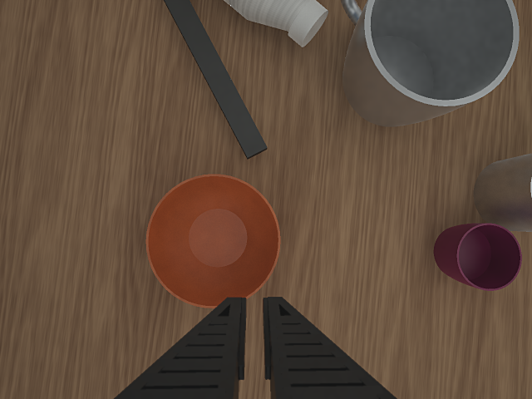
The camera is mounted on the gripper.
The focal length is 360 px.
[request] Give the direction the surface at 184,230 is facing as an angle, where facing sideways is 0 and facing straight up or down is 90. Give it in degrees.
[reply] about 49 degrees
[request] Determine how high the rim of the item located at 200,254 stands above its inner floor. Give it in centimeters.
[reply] about 3.4 centimeters
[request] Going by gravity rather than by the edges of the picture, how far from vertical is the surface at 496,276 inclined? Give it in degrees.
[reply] about 2 degrees
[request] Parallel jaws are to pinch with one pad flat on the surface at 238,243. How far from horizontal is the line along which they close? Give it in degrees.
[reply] about 90 degrees
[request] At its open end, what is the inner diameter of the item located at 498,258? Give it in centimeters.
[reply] about 4.4 centimeters
